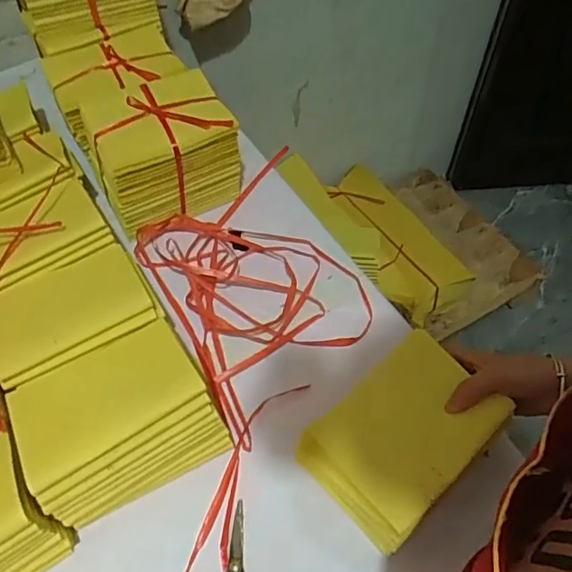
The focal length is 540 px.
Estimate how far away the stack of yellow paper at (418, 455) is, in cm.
47.8
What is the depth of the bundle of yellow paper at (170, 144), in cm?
67.9
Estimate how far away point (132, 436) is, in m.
0.457
